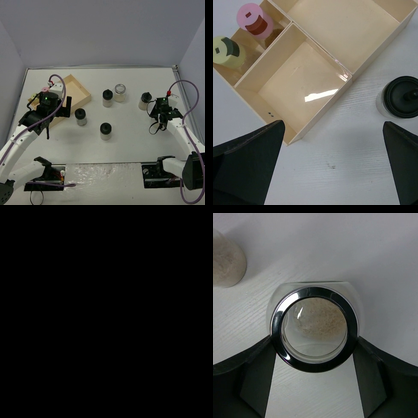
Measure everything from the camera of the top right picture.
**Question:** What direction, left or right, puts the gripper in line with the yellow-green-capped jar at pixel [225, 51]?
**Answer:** Left

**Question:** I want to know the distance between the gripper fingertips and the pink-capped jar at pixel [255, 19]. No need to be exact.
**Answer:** 0.23 m

